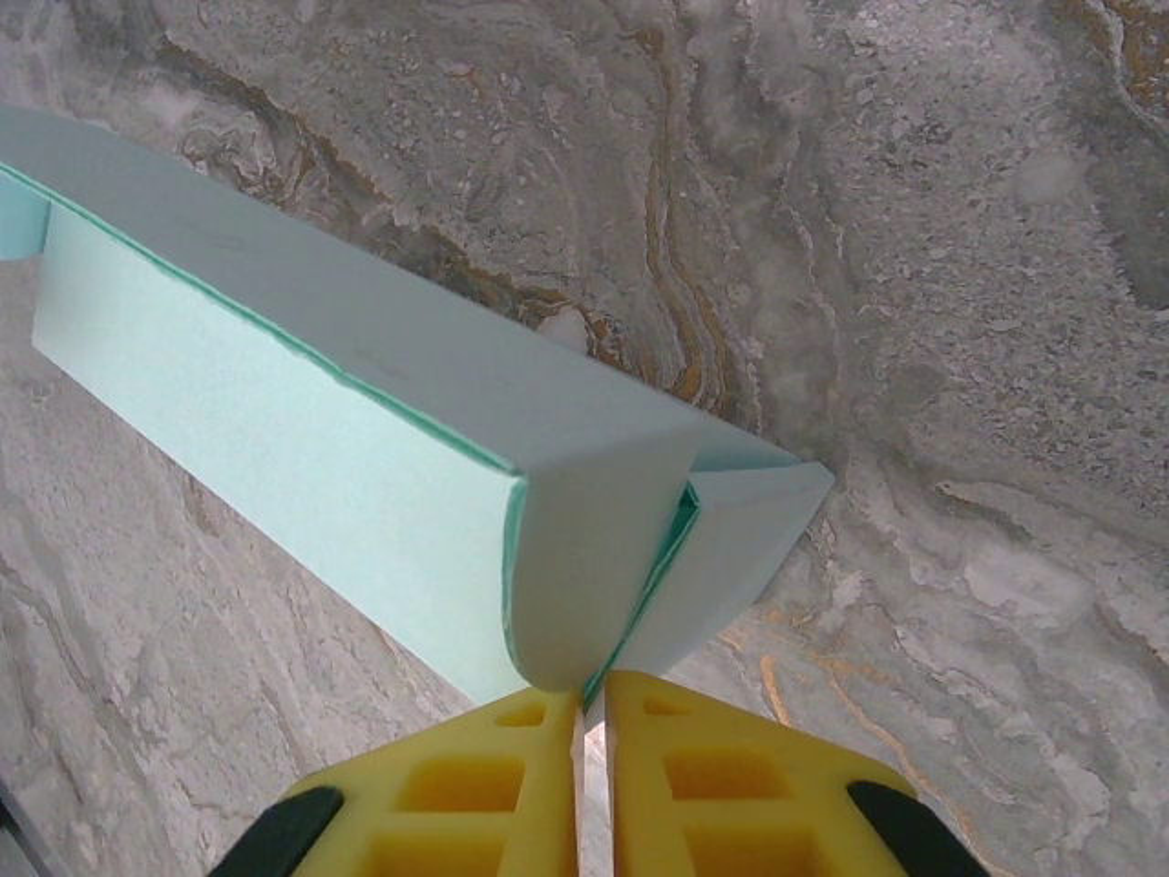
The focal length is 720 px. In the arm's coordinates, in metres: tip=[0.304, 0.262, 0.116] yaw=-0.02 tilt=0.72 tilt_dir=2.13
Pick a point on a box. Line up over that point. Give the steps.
Box: pixel (329, 441)
Where the gripper would land: (763, 623)
Offset right in the picture: about -0.036 m
Offset up in the picture: about 0.037 m
Picture right, in the arm's axes = (cos(yaw), sin(yaw)) = (cos(-0.02), sin(-0.02)) = (1.000, -0.020)
Picture up, in the arm's axes = (-sin(yaw), cos(yaw)) = (0.020, 1.000)
Move = offset right * picture right + offset up * picture up = -0.036 * (1.000, -0.020) + 0.037 * (0.020, 1.000) = (-0.035, 0.038) m
New position = tip + move = (0.304, 0.262) + (-0.035, 0.038) = (0.269, 0.300) m
Length of the move = sqrt((-0.035)^2 + 0.038^2) = 0.052 m
Lined up already (within 0.02 m)? 0.052 >= 0.02, so no
